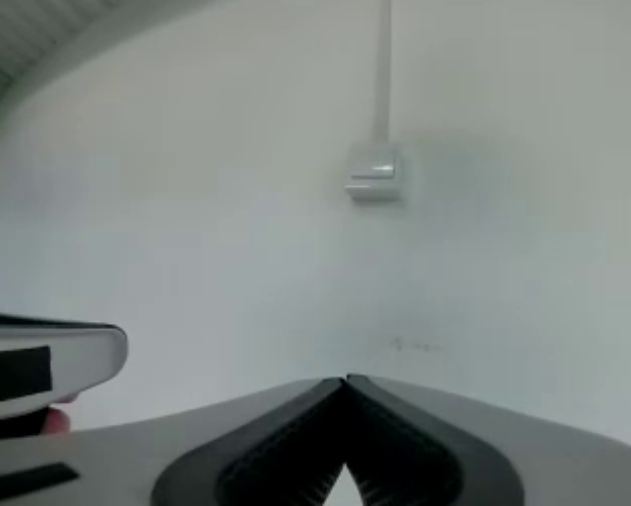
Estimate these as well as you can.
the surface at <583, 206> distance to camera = 36 cm
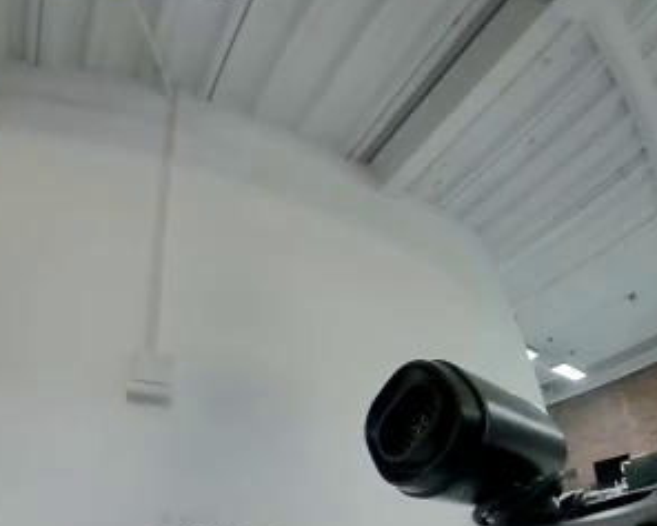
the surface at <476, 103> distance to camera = 129 cm
